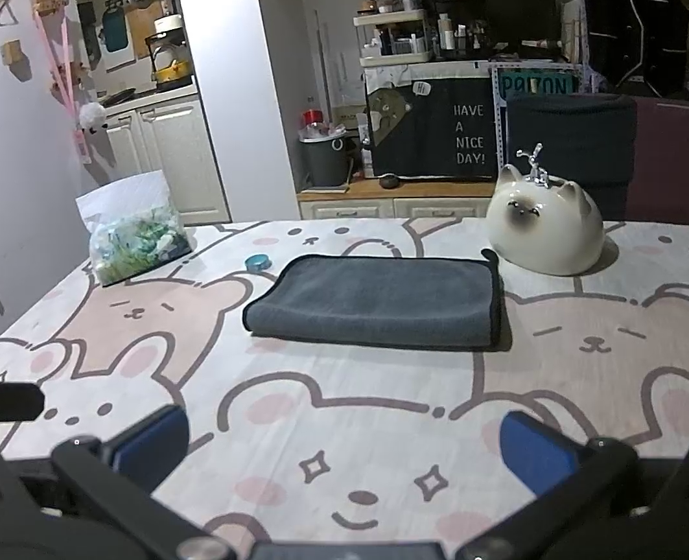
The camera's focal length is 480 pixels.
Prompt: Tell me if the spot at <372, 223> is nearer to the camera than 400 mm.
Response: no

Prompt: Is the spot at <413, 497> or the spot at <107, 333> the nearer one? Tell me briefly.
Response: It's the spot at <413, 497>.

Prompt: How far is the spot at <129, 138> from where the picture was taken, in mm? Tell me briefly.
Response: Around 2621 mm.

